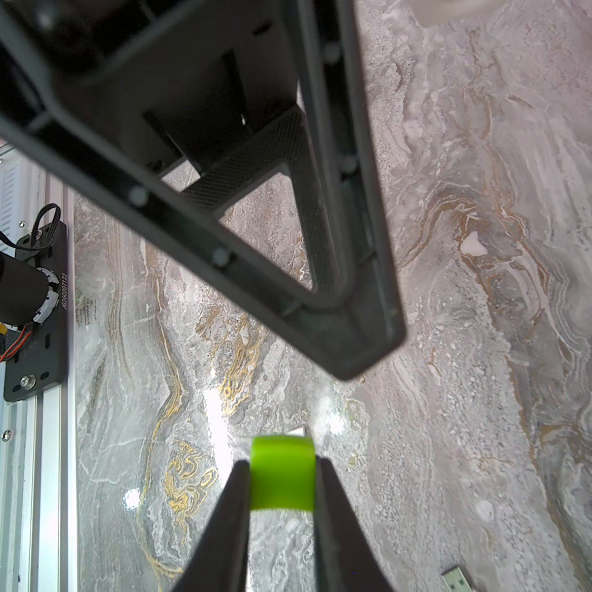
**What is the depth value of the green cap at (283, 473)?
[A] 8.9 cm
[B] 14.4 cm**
[A]

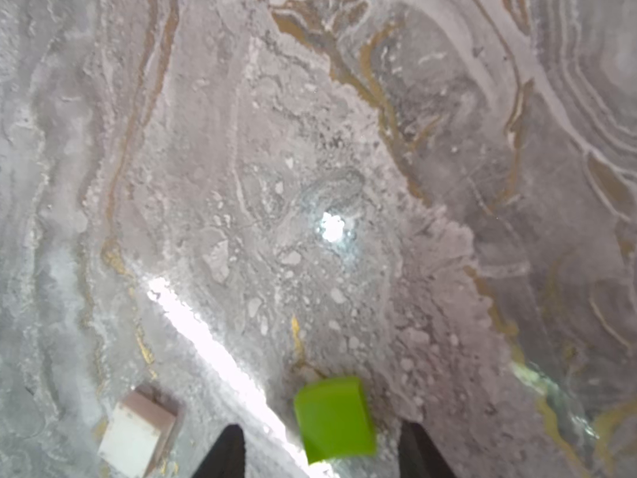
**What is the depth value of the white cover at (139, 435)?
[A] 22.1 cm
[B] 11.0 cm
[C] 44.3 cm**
[B]

